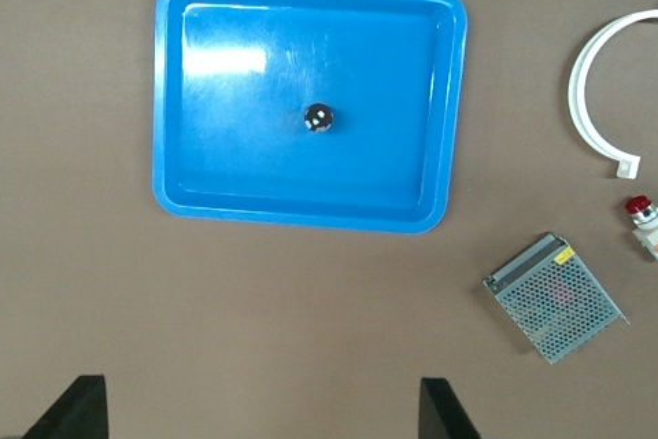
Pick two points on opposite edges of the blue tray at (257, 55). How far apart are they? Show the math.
Physical size ~ 33.6 cm
Edge pixels: (155, 94), (457, 113)
Size in the image = sqrt((457 - 155)**2 + (113 - 94)**2) = 303 px
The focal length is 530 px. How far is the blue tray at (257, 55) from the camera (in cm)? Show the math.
Depth = focal length * physical size / size in the image = 530 * 33.6 / 303 = 58.8 cm
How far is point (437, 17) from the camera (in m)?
0.572
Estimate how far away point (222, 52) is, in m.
0.602
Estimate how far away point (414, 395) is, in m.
0.670
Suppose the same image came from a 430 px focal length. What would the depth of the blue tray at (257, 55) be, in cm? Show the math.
Depth = focal length * physical size / size in the image = 430 * 33.6 / 303 = 47.7 cm
